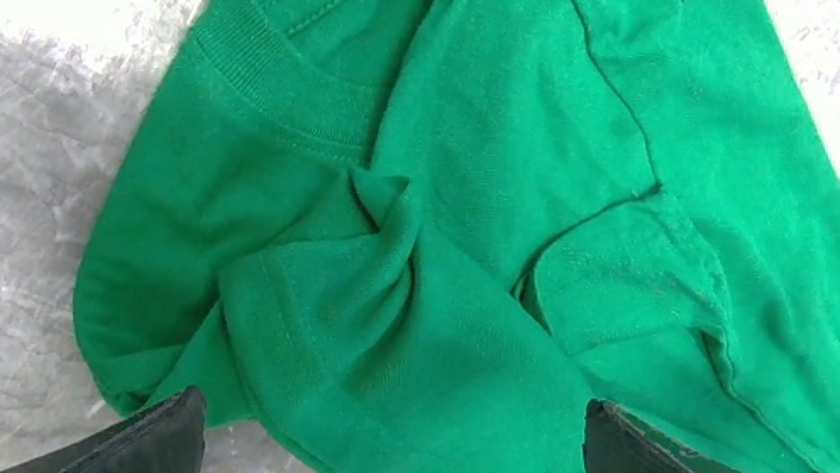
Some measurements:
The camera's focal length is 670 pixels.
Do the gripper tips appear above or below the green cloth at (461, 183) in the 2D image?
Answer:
below
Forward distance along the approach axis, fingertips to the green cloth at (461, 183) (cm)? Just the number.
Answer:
9.4
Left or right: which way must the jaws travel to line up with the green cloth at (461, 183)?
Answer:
right
